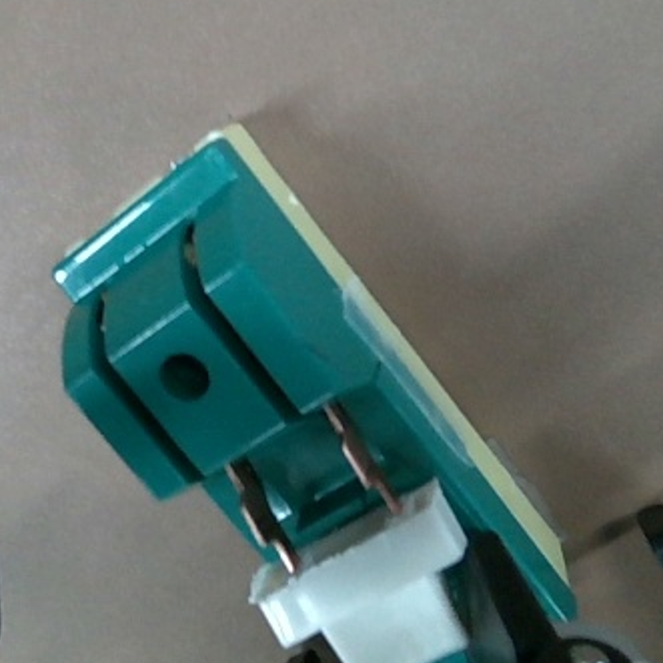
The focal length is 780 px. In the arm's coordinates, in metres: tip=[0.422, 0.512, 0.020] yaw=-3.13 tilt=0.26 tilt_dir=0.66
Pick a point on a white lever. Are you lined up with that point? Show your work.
White lever: at (377, 589)
Going straight down, the gripper lands at: (250, 486)
Offset right in the picture ≈ 0.033 m
Offset up in the picture ≈ 0.009 m (measured in the arm's xy plane; from this camera angle, the point appears below the landing spot)
Picture right, in the arm's axes = (cos(yaw), sin(yaw)) = (cos(-3.13), sin(-3.13)) = (-1.000, -0.012)
Picture up, in the arm's axes = (-sin(yaw), cos(yaw)) = (0.012, -1.000)
Move = offset right * picture right + offset up * picture up = 0.033 * (-1.000, -0.012) + 0.009 * (0.012, -1.000) = (-0.033, -0.009) m
Target = tip + move = (0.422, 0.512) + (-0.033, -0.009) = (0.389, 0.503) m
Length of the move = sqrt((-0.033)^2 + (-0.009)^2) = 0.034 m
Lined up (within 0.02 m)? 0.034 >= 0.02, so no
